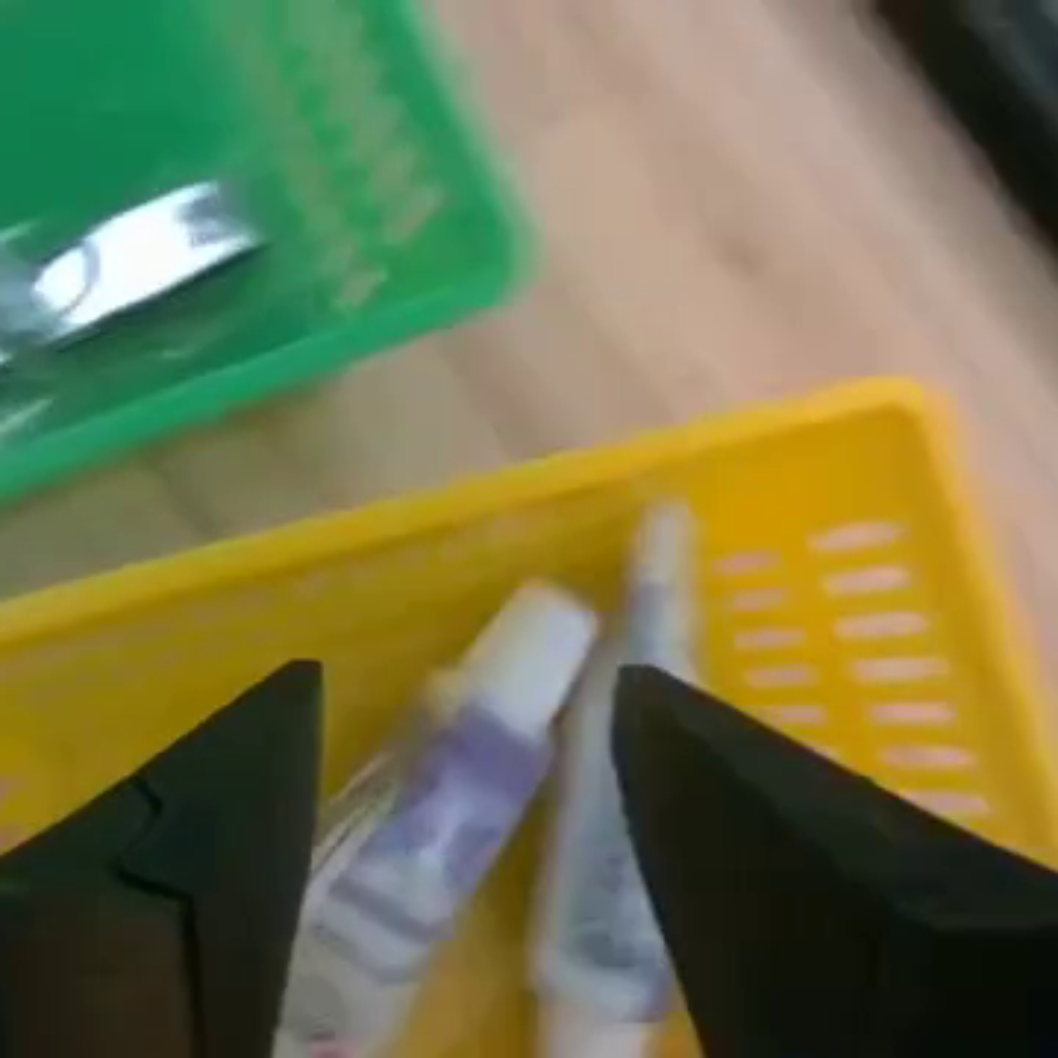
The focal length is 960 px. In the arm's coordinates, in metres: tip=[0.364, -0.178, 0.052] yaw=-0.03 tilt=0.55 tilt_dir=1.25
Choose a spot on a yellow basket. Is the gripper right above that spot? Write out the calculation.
Yellow basket: pixel (345, 559)
Where the gripper would land: (419, 694)
Error right in the image ≈ -0.016 m
Error up in the image ≈ 0.017 m
Image right, in the arm's axes = (cos(yaw), sin(yaw)) = (cos(-0.03), sin(-0.03)) = (1.000, -0.030)
Image up, in the arm's axes = (-sin(yaw), cos(yaw)) = (0.030, 1.000)
Move = error right · image right + error up · image up = -0.016 · (1.000, -0.030) + 0.017 · (0.030, 1.000) = (-0.015, 0.017) m
New position = tip + move = (0.364, -0.178) + (-0.015, 0.017) = (0.349, -0.161) m
Distance to move = √((-0.015)² + 0.017²) = 0.023 m
Lined up (within 0.02 m)? 0.023 ≥ 0.02, so no
